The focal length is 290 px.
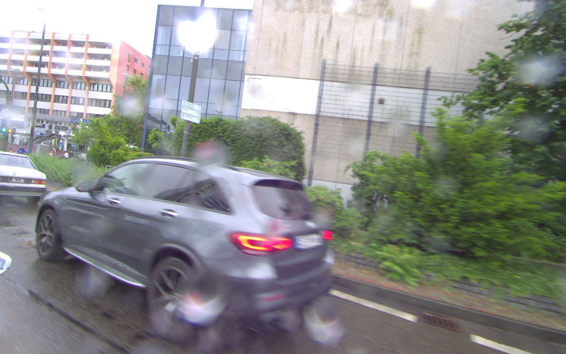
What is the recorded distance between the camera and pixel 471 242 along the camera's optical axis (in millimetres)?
5246

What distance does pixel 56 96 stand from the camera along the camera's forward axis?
75.7 metres

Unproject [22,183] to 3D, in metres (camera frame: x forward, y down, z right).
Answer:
(7.66, -0.04, -6.90)

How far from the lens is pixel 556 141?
9659 mm

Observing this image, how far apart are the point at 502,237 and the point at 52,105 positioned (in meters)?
96.6

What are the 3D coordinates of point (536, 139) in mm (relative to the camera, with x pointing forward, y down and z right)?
(9452, -1405, 8208)

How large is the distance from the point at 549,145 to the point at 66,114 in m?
93.6

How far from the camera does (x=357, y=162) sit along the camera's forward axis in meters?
12.1

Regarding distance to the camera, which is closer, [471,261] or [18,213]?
[471,261]

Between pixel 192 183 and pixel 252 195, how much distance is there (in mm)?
677

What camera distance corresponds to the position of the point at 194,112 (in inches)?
412

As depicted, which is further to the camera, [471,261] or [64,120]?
[64,120]

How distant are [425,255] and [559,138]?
24.8ft

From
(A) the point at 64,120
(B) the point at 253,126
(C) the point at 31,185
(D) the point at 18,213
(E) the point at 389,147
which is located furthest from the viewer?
(A) the point at 64,120

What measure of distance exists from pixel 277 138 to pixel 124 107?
138 feet

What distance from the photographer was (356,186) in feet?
37.9

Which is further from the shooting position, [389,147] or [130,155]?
[130,155]

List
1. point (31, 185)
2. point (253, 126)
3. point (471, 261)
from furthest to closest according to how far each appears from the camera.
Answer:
point (253, 126), point (31, 185), point (471, 261)

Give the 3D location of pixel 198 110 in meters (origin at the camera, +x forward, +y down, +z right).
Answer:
(10.62, -2.62, -3.12)

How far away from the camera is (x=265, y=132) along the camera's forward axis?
11940 millimetres

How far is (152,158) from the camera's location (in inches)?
798

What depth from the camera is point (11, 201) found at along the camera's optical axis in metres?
8.54

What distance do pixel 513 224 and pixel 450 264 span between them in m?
1.21
